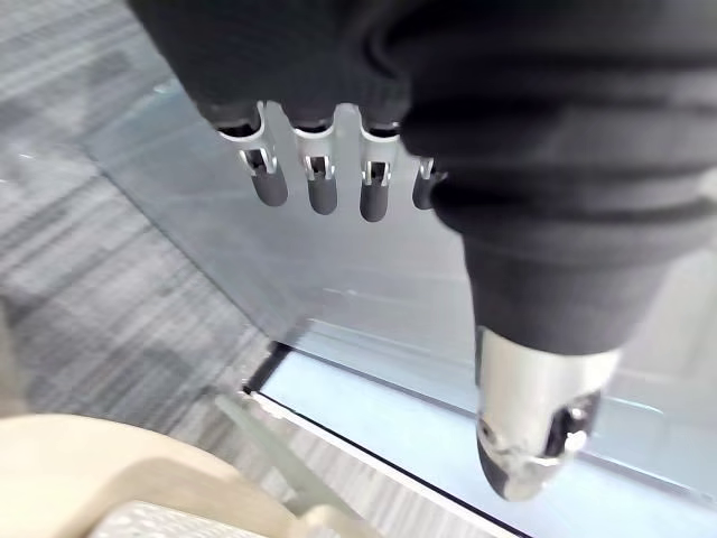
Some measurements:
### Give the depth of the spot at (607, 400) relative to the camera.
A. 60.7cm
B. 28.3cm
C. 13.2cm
B.

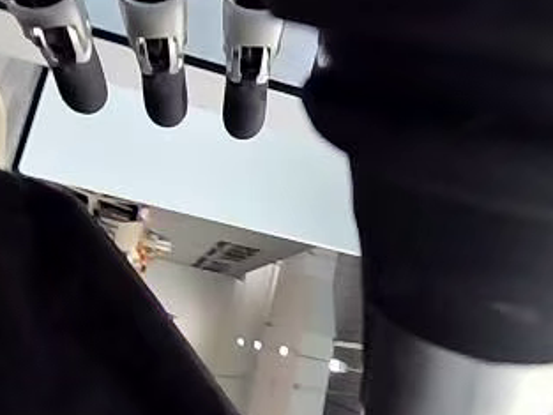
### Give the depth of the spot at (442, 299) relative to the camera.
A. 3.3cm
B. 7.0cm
B.

